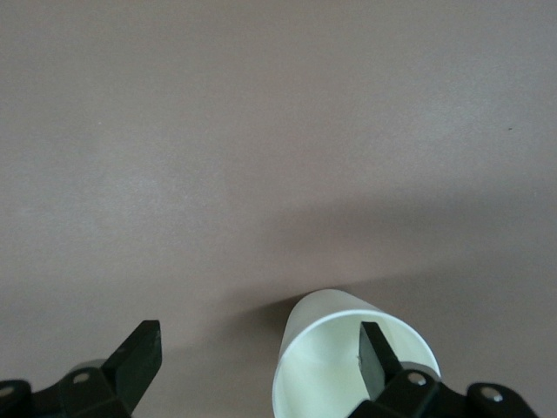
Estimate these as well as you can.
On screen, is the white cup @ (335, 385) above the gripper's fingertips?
no
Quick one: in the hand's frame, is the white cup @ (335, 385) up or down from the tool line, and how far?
down 54 mm
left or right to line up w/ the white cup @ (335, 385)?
right
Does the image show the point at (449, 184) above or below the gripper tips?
above
